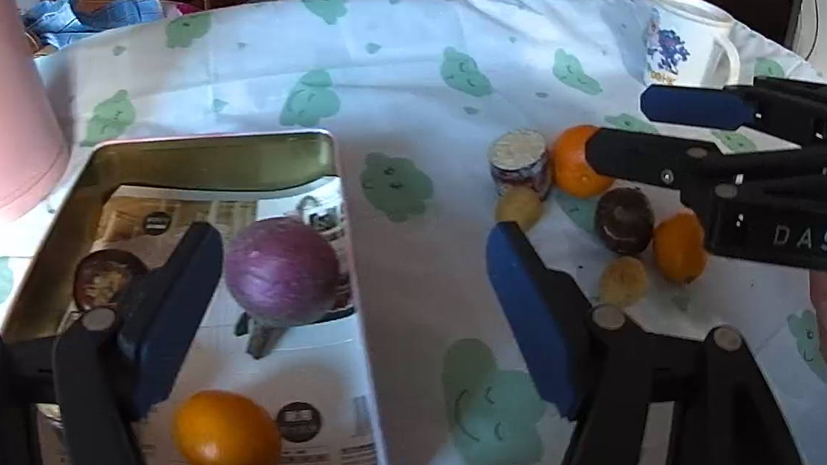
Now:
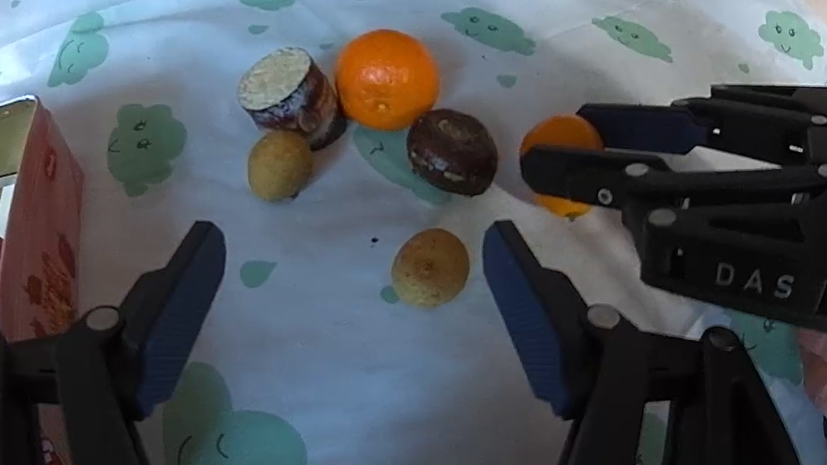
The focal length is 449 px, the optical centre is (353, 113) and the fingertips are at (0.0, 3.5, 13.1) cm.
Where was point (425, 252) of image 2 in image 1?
[625, 268]
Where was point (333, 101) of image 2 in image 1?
[551, 171]
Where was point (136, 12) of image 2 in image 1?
[360, 78]
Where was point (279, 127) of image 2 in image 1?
[520, 184]
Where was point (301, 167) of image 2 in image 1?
[537, 213]
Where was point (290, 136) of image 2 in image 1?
[529, 191]
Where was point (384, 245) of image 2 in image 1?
[587, 270]
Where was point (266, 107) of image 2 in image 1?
[517, 168]
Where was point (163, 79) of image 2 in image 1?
[397, 137]
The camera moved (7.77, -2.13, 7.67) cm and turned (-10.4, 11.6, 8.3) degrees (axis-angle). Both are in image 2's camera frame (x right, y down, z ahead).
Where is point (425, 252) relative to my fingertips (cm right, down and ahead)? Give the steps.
In image 1: (625, 268)
Lens distortion: too large to triangulate
Estimated depth ~ 13.8 cm
Right of the camera ~ 2.3 cm
Down from the camera ~ 4.5 cm
Offset = (right, down, depth) - fingertips = (2.3, 4.5, 13.8) - (0.0, 3.5, 13.1) = (2.3, 1.0, 0.7) cm
Between the fingers? maybe
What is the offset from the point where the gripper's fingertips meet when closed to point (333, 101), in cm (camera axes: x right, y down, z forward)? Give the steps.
In image 1: (551, 171)
Lens distortion: too large to triangulate
Estimated depth ~ 19.7 cm
Right of the camera = (x - centre x) * depth / focal length = (333 - 353) * 19.7 / 449 = -0.9 cm
Down from the camera = (y - centre y) * depth / focal length = (101 - 113) * 19.7 / 449 = -0.5 cm
Offset = (right, down, depth) - fingertips = (-0.9, -0.5, 19.7) - (0.0, 3.5, 13.1) = (-0.9, -4.0, 6.6) cm
Between the fingers? no
